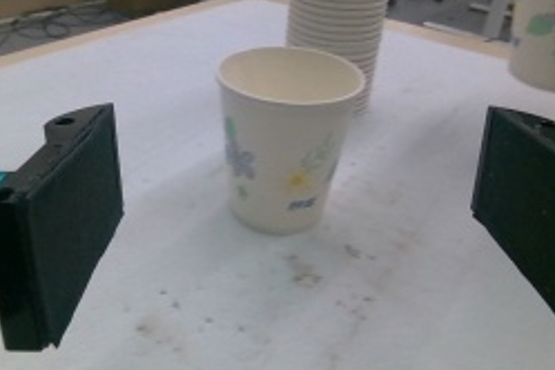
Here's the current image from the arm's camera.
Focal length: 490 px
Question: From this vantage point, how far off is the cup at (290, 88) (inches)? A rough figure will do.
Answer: 11 in

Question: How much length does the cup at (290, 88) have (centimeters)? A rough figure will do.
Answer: 10 cm

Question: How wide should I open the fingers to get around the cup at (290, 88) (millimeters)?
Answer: 56 mm

